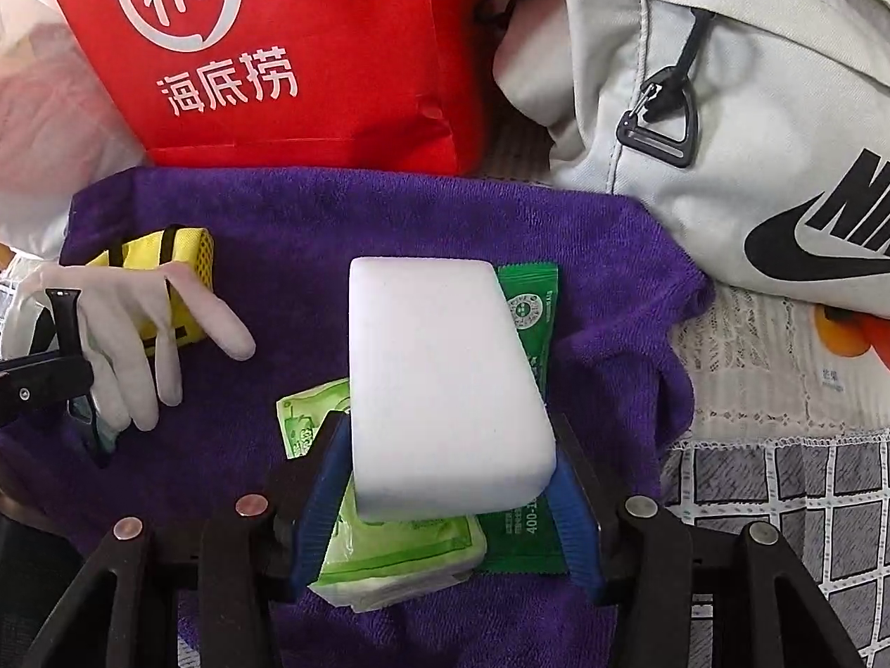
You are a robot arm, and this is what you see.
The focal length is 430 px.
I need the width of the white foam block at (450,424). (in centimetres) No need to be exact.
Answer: ~5 centimetres
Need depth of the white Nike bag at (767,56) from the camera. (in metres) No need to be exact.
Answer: ~0.10 metres
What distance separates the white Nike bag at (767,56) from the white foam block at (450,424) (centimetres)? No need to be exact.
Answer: ~16 centimetres
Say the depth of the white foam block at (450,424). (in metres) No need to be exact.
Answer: ~0.10 metres
